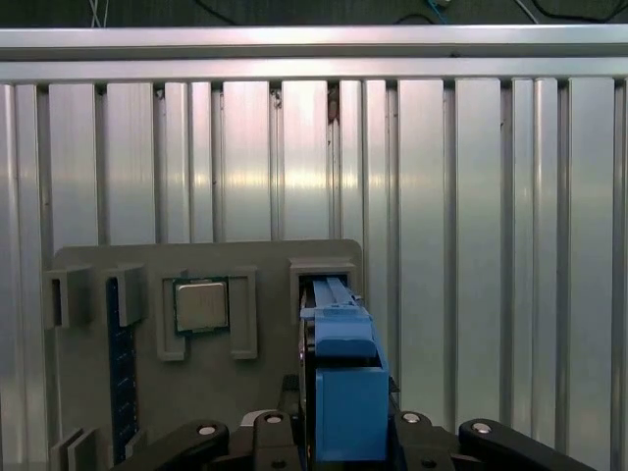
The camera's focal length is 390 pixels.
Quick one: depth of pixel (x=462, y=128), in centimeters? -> It's 26.9 cm away.
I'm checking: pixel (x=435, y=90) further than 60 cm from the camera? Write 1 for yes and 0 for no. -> 0
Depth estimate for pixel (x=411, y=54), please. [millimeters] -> The depth is 269 mm.
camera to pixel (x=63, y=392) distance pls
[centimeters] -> Roughly 26.4 cm from the viewpoint.
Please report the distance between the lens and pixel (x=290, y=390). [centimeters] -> Roughly 14.1 cm from the viewpoint.
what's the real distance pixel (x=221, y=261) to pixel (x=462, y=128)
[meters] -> 0.189 m
